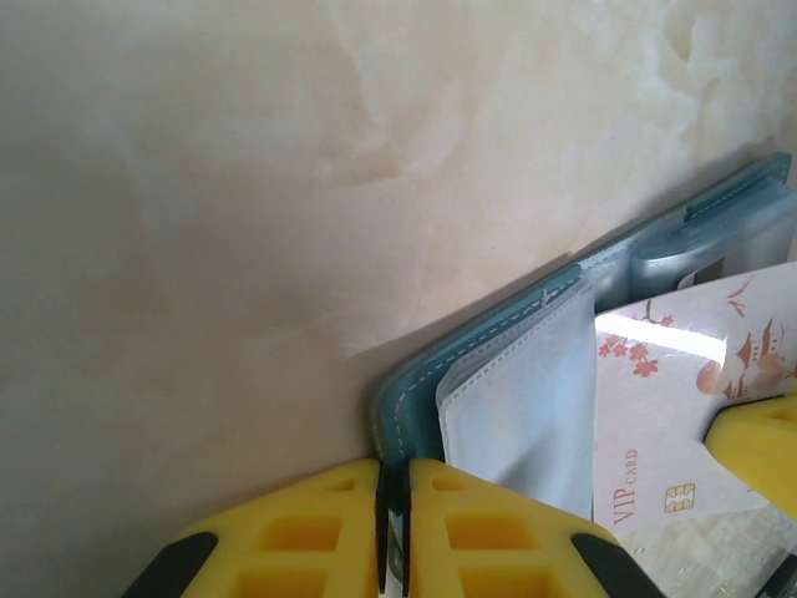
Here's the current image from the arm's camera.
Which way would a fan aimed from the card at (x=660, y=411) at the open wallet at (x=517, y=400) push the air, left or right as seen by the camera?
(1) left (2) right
1
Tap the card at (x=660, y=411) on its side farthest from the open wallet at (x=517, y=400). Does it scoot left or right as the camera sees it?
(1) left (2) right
1
